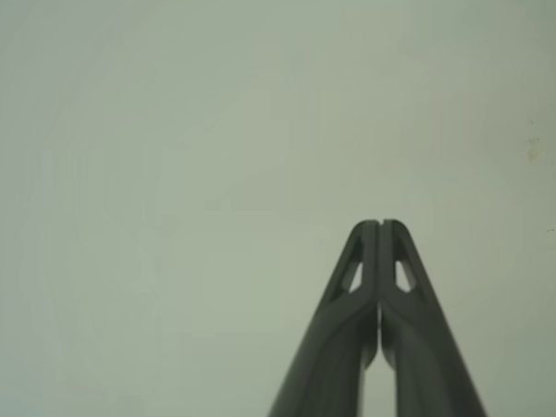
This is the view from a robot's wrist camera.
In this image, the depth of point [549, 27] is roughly 506 millimeters.
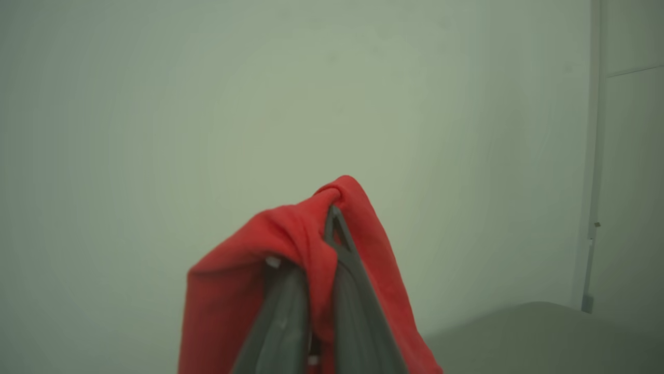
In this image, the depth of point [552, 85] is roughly 716 millimeters.
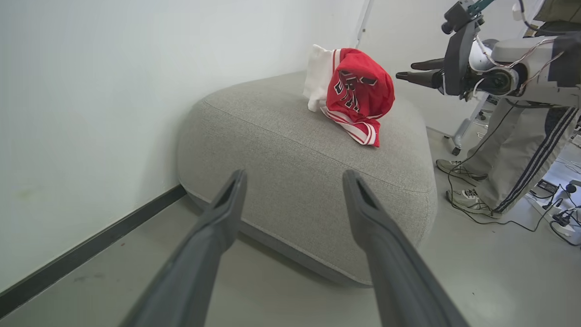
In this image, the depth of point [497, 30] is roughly 1326 millimeters.
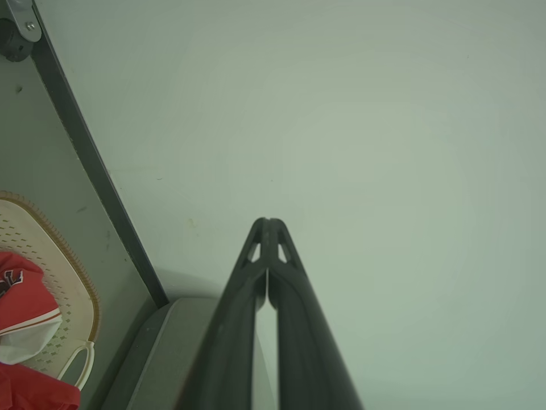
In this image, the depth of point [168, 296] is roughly 855 millimeters.
